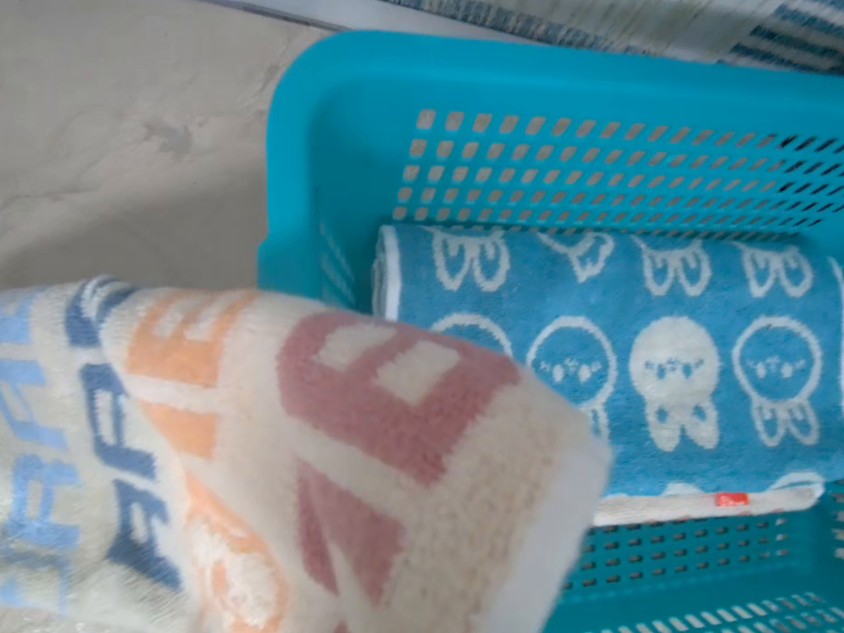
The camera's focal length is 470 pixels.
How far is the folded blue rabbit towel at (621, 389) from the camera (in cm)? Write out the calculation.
True span ≈ 12.8 cm
Edges: (618, 498), (627, 234)
Apparent span = √((627 - 618)² + (498 - 234)²) = 264 px
Depth = focal length × true span / apparent span = 470 × 12.8 / 264 = 22.8 cm
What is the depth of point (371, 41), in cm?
14.7
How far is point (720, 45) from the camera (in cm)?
29.5
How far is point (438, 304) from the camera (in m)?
0.216
